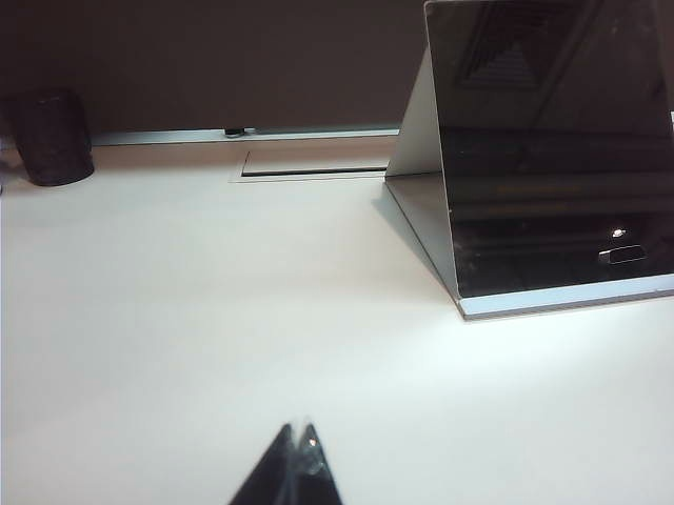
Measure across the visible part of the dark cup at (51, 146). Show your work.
Physical size ≈ 10.4 cm
Endpoints: (37, 91), (61, 185)
Size in pixels = √((61 - 37)² + (185 - 91)²) = 97 px
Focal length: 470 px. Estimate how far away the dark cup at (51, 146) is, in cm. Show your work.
Depth = focal length × physical size / size in pixels = 470 × 10.4 / 97 = 50.4 cm
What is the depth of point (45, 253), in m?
0.421
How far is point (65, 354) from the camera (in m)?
0.312
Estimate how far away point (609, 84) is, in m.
0.376
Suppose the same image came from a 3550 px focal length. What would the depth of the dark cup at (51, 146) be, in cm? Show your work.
Depth = focal length × physical size / size in pixels = 3550 × 10.4 / 97 = 380.6 cm
